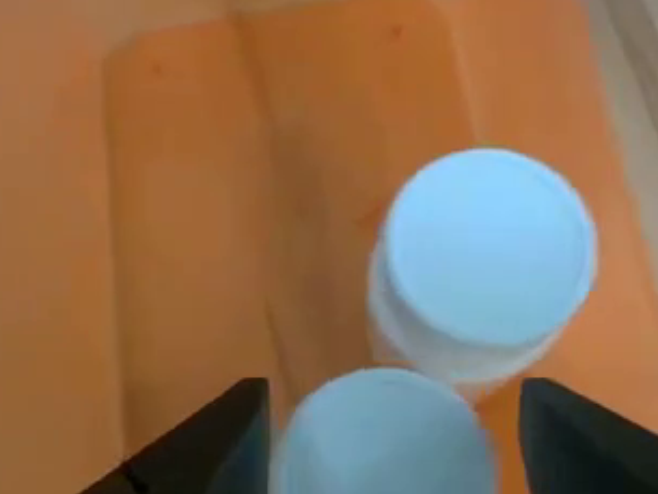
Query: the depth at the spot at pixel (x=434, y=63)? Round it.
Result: 21 cm.
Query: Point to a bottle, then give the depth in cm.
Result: (x=385, y=482), 11 cm
